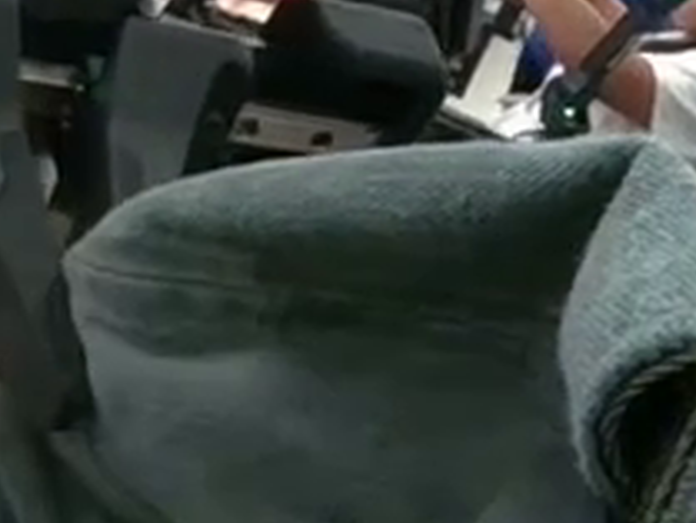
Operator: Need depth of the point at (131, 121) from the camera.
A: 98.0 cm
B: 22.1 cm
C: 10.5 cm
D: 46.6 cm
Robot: B
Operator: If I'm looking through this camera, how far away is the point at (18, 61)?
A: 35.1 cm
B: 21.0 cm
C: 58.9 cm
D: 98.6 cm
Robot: B
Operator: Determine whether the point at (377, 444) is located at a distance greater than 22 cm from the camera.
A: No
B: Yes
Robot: A
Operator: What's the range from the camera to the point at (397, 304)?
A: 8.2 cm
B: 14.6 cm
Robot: B
